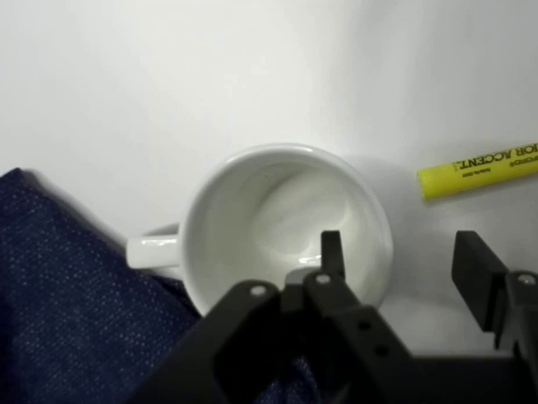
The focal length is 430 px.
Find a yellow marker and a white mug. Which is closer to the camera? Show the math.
Yellow marker: pixel (528, 160), depth ≈ 23.7 cm
White mug: pixel (287, 192), depth ≈ 26.5 cm
Comparison: 23.7 < 26.5
Closer: yellow marker
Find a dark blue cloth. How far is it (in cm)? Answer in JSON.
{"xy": [44, 301], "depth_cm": 25.6}
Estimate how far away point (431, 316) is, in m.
0.274
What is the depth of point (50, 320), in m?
0.256
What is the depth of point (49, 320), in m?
0.256
